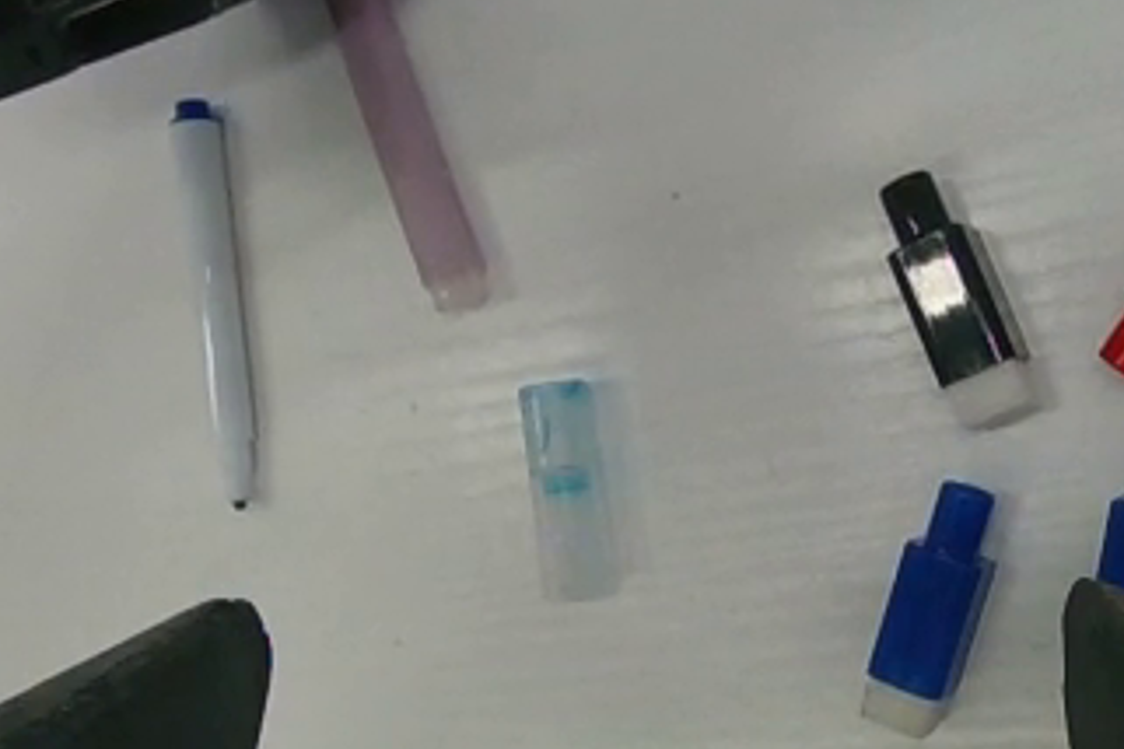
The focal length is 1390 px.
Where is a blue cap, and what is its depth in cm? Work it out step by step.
Location: (947, 579)
Edge pixels: (906, 690), (974, 487)
Size in pixels = √((974 - 906)² + (690 - 487)²) = 214 px
True size ≈ 3.4 cm
Depth = focal length × true size / size in pixels = 1390 × 3.4 / 214 = 22.1 cm
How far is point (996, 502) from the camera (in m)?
0.221
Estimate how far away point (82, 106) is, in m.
0.304
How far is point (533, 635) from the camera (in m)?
0.260
